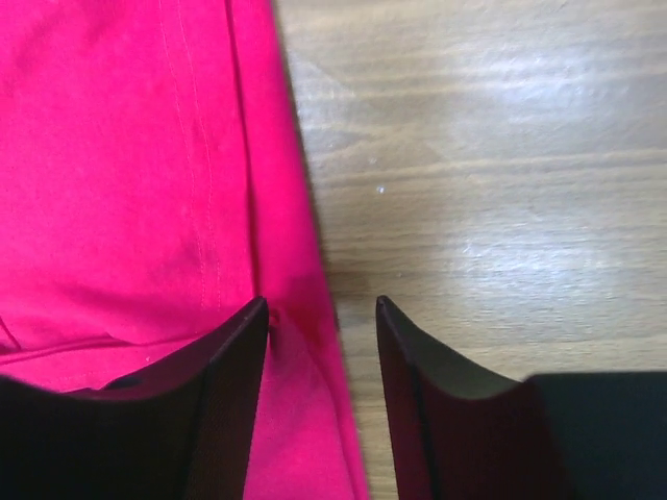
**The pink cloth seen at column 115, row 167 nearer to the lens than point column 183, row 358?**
No

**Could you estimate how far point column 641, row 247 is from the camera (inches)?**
Maybe 5.7 in.

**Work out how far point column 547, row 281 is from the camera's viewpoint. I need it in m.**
Estimated at 0.153 m.

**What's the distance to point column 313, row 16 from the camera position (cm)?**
It's about 13.6 cm away.

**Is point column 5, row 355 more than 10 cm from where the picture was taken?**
Yes

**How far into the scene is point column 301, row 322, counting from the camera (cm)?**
I'd say 16.7 cm.

